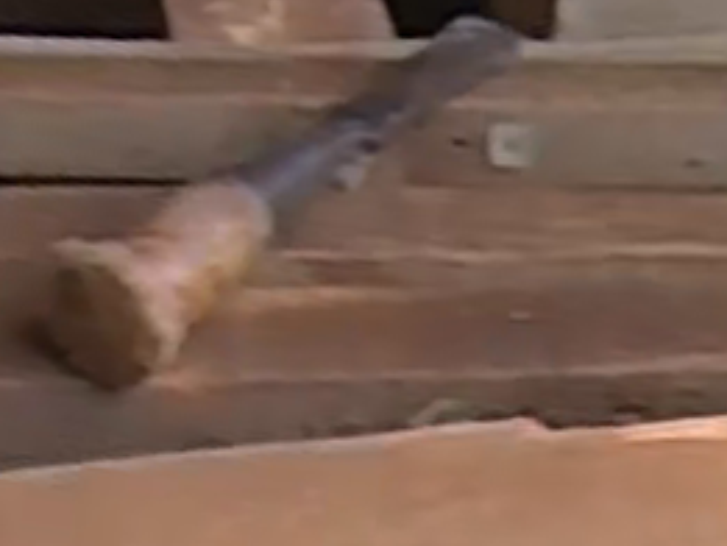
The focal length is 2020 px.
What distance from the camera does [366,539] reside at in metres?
0.546

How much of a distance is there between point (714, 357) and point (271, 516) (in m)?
0.197

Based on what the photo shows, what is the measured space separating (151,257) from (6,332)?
6.7 cm

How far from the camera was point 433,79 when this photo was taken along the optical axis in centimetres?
75.9

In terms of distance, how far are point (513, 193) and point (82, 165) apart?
0.507 feet

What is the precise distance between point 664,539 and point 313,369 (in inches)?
6.24

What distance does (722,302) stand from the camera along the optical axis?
692mm

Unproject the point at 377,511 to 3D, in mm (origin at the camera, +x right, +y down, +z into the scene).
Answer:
(4, 65, 552)

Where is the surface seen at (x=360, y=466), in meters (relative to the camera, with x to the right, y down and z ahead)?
(-0.001, 0.054, 0.560)

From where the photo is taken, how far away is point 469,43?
2.512 feet

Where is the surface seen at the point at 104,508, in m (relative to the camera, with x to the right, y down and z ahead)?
(-0.069, 0.063, 0.537)

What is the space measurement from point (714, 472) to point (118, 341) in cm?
18.9

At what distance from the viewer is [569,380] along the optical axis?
664 millimetres

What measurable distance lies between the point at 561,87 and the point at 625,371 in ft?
0.444

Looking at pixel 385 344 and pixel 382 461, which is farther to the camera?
pixel 385 344

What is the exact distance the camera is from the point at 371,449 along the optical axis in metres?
0.566

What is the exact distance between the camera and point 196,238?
657mm

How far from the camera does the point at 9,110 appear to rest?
725mm

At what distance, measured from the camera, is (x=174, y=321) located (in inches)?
25.04
